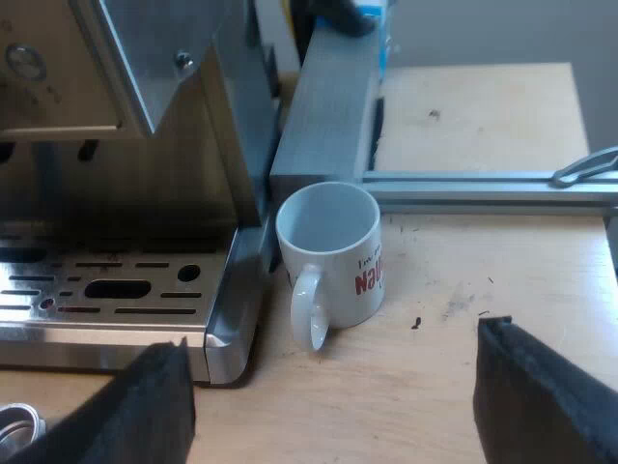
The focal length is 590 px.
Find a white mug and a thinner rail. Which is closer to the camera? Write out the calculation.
White mug: pixel (327, 256), depth ≈ 43.3 cm
Thinner rail: pixel (483, 184), depth ≈ 55.1 cm
Depths: 43.3 < 55.1
Answer: white mug
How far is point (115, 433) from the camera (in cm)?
8.2
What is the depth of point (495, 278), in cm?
51.2
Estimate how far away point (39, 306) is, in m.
0.483
